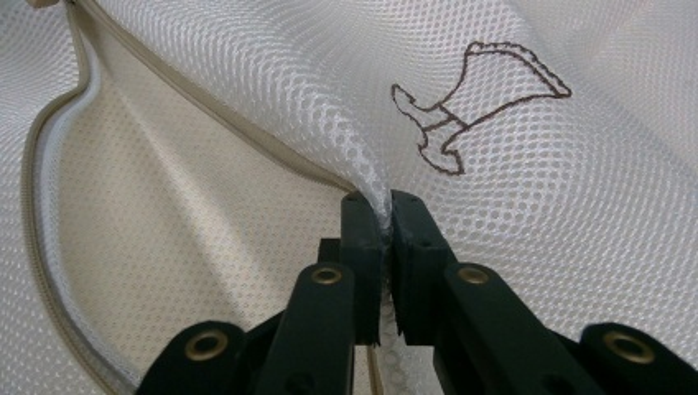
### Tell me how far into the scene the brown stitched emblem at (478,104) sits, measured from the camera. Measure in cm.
The brown stitched emblem at (478,104) sits 19.9 centimeters from the camera.

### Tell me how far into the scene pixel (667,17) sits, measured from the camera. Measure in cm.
Pixel (667,17) sits 24.6 centimeters from the camera.

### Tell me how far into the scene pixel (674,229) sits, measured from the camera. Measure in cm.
Pixel (674,229) sits 16.9 centimeters from the camera.

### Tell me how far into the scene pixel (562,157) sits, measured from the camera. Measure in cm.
Pixel (562,157) sits 17.5 centimeters from the camera.

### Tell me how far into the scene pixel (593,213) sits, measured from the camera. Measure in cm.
Pixel (593,213) sits 17.0 centimeters from the camera.

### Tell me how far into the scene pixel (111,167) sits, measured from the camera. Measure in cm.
Pixel (111,167) sits 17.5 centimeters from the camera.

